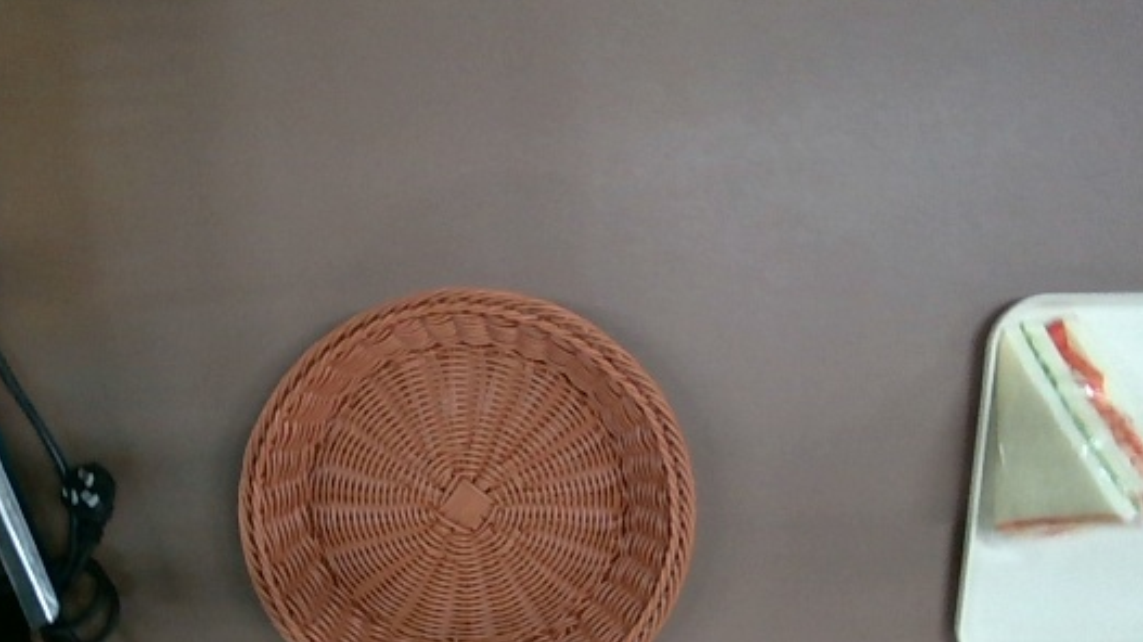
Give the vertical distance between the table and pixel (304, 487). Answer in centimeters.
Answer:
~1.9 centimeters
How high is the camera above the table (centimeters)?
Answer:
~58.0 centimeters
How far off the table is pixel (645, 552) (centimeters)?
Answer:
~3.9 centimeters
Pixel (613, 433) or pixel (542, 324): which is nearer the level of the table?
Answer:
pixel (613, 433)
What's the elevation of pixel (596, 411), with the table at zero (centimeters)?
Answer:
~2.0 centimeters
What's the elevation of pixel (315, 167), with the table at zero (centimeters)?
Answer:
~0.0 centimeters
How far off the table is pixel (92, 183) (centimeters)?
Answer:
~0.0 centimeters
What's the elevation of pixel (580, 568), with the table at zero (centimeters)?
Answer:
~1.6 centimeters
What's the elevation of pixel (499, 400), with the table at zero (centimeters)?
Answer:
~1.5 centimeters
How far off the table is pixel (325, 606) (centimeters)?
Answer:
~2.9 centimeters
